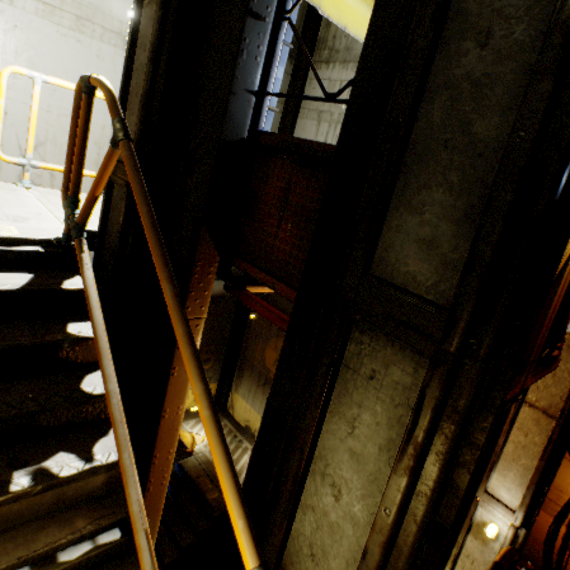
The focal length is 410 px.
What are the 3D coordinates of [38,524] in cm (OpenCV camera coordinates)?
(-137, 134, 253)

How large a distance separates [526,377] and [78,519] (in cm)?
334

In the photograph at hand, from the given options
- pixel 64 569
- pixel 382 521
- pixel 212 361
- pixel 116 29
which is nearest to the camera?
pixel 382 521

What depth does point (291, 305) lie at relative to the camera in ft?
35.3

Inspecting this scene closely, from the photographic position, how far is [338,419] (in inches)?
75.4

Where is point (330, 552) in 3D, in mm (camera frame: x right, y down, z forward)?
(226, 1245, 1962)

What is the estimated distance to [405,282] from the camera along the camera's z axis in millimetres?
1635

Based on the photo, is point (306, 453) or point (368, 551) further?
point (306, 453)

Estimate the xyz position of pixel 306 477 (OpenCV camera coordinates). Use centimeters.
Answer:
(12, 95, 207)

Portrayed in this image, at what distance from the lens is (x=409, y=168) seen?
1610mm

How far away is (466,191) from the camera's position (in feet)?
4.71

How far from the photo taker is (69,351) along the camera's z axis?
312cm

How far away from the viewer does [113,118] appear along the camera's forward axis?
275 cm

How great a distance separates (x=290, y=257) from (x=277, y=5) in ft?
6.89

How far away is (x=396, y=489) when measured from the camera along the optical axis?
5.30ft

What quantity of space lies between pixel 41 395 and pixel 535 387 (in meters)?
5.08

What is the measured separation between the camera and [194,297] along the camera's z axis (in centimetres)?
364

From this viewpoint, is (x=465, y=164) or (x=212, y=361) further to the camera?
(x=212, y=361)

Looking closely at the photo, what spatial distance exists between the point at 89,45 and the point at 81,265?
7.42 meters

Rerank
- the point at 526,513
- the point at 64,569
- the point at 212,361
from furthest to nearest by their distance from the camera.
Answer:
the point at 212,361 > the point at 526,513 > the point at 64,569

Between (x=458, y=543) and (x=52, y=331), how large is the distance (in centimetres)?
569

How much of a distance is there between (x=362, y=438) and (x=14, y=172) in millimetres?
9237

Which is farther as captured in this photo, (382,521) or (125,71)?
(125,71)
